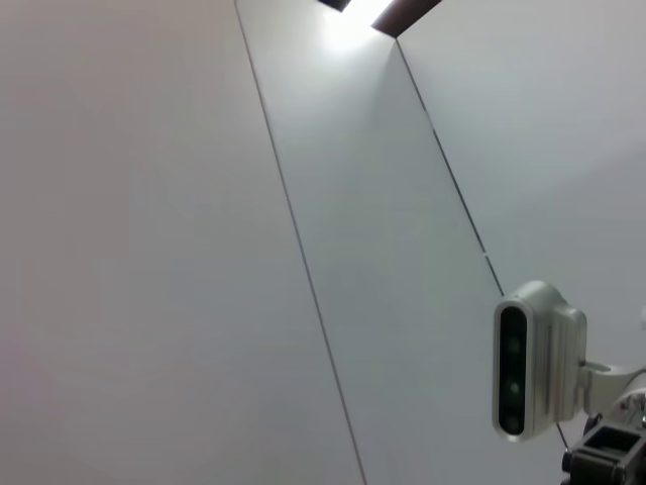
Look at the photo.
Query: Depth estimate for the spot at pixel (336, 338), please. (Unit: m)
Result: Approximately 0.668 m.
Query: Depth estimate for the spot at pixel (497, 467), please. (Unit: m)
Result: Approximately 0.738 m.
Query: Depth estimate for the spot at pixel (120, 72), please. (Unit: m)
Result: Approximately 0.639 m.
Query: Depth estimate for the spot at pixel (186, 258), please. (Unit: m)
Result: Approximately 0.586 m.
Query: Depth estimate for the spot at pixel (19, 385), please. (Unit: m)
Result: Approximately 0.445 m.
Query: Depth estimate for the spot at pixel (265, 228), please. (Unit: m)
Result: Approximately 0.675 m.
Query: How far into the scene is the spot at pixel (138, 203), counting from the camera? (Unit: m)
Result: Approximately 0.579 m.
